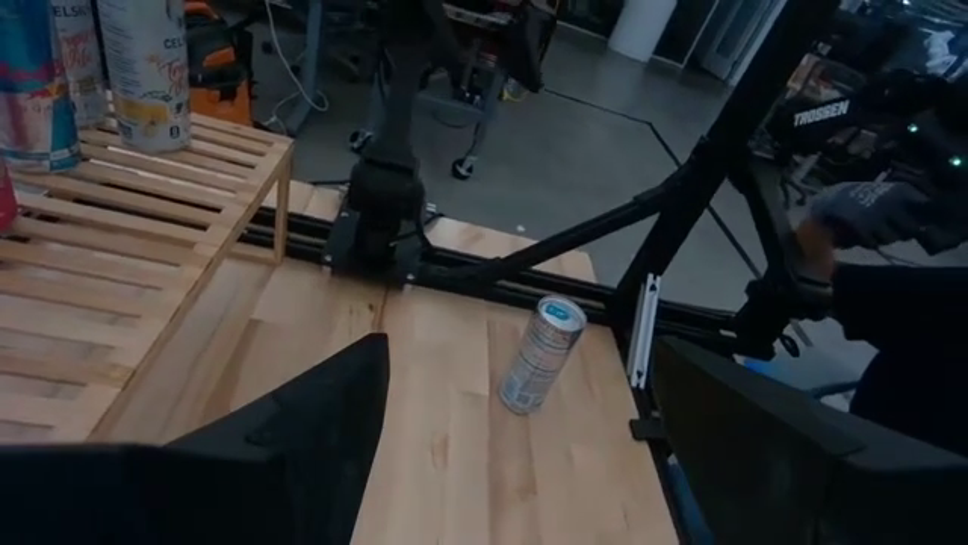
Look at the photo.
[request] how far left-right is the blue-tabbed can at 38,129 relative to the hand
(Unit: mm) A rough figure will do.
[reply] 338 mm to the left, roughly.
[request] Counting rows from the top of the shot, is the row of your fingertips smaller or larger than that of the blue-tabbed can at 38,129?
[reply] The row number is larger for the fingertips.
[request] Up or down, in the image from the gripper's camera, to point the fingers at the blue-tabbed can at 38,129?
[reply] Up, as the camera sees it.
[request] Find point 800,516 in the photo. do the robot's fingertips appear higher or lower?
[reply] In the photo, the robot's fingertips appear higher than point 800,516.
